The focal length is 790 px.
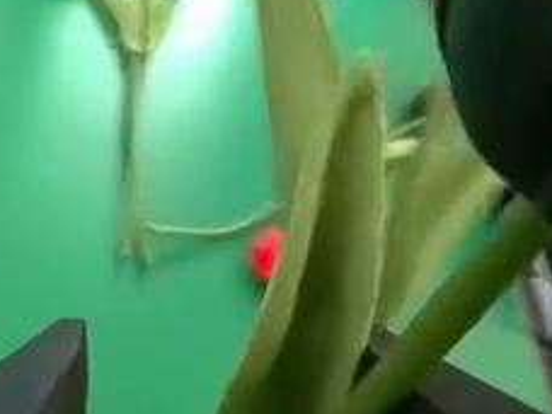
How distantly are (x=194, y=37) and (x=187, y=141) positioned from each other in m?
0.114

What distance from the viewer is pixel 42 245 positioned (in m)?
0.400

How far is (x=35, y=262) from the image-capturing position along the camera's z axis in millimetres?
391

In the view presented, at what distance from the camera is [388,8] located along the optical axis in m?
0.765

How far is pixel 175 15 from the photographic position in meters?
0.595

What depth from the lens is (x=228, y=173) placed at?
51.4 cm

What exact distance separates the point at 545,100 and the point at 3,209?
0.376m

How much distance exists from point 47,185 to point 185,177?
9.4cm

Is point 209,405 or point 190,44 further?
point 190,44

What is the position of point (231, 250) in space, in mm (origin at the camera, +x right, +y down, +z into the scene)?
(-28, 26, 468)

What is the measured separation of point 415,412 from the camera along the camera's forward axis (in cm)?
8.3

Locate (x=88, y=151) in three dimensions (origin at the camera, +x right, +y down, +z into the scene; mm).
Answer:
(-113, -34, 461)

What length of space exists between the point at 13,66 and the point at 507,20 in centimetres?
45.4

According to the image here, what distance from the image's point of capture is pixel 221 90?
564mm

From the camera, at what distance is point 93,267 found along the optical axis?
1.340 feet

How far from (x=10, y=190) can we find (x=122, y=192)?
0.224ft

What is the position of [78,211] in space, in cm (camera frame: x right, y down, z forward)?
(-11.1, 0.3, 42.7)

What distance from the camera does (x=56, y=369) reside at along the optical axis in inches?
3.34

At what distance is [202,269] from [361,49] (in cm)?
32.3
